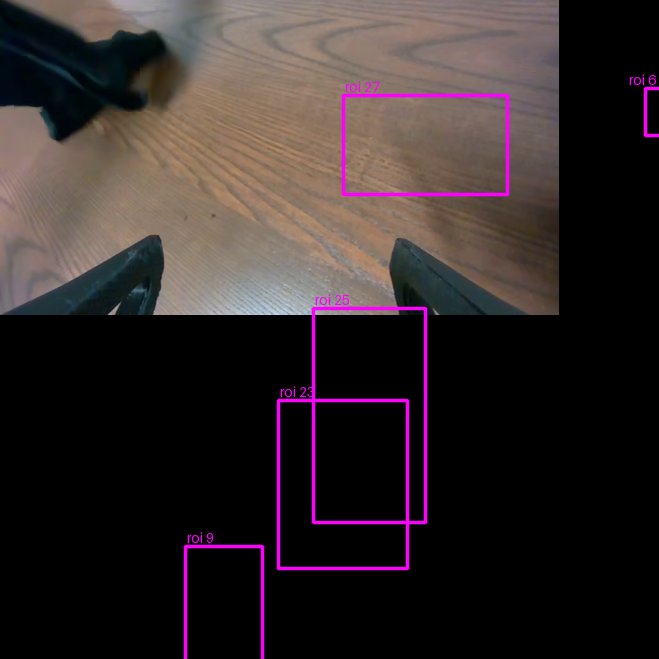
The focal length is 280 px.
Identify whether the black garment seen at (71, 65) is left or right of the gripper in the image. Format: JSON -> {"value": "left"}
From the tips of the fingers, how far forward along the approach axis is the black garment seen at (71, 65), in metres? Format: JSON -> {"value_m": 0.330}
